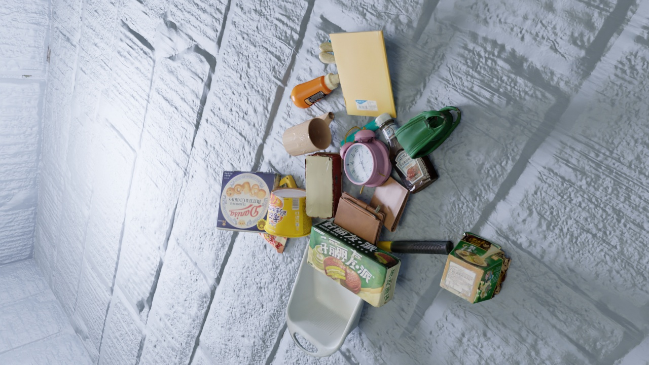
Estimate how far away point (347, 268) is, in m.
1.108
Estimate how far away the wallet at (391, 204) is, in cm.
111.9
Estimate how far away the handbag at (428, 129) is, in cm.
97.1
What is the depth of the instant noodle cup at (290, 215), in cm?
128.4
